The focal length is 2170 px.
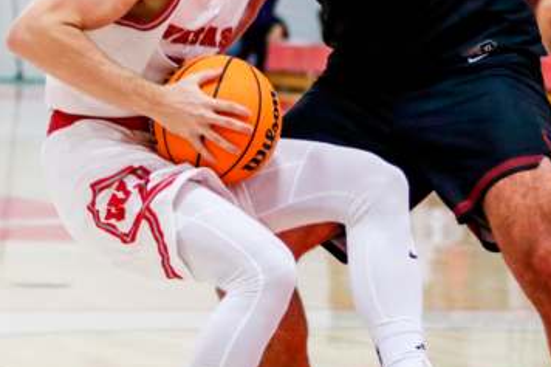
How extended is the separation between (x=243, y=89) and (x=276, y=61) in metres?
19.0

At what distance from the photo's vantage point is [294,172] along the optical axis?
4.44 m

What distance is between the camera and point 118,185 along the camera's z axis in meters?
4.27

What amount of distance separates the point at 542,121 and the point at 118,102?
90cm

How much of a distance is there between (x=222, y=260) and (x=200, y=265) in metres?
0.07

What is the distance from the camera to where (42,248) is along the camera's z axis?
29.4ft

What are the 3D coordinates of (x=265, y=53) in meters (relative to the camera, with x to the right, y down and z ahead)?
(-0.11, -1.42, 23.56)

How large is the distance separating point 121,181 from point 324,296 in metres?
3.51

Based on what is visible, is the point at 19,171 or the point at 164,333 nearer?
the point at 164,333

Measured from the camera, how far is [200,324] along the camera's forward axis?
703 cm

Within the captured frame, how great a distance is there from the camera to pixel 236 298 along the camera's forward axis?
410cm

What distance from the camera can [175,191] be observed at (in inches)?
165

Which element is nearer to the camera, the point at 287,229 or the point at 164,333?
the point at 287,229

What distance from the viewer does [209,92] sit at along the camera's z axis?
13.9ft

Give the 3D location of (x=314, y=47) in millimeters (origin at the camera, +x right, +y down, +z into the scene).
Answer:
(410, -1416, 22494)

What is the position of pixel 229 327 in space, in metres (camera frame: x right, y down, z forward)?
(-0.09, 0.27, 4.08)

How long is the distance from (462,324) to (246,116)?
2.99 meters

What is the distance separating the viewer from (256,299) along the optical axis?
409 cm

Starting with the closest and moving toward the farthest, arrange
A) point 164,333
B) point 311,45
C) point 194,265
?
point 194,265
point 164,333
point 311,45

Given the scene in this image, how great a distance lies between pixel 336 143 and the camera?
455cm

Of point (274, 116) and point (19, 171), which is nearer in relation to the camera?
point (274, 116)

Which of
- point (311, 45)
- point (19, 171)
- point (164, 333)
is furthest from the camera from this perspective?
point (311, 45)

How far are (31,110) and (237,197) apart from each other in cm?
1450
